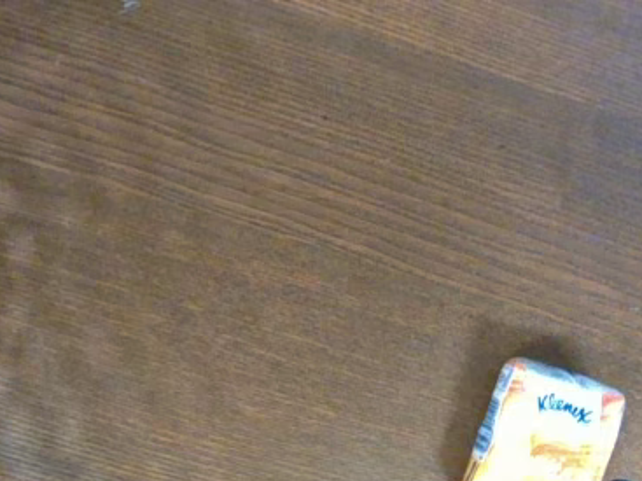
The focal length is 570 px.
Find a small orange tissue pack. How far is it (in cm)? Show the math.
Position in the image: (555, 411)
Edges: (478, 435), (602, 477)
Apparent size = √((602 − 478)² + (477 − 435)²) = 131 px
Physical size ≈ 5.5 cm
Depth = focal length × physical size ÷ apparent size = 570 × 5.5 ÷ 131 = 23.9 cm
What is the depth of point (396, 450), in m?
0.271
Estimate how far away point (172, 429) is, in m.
0.266
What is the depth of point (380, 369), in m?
0.271
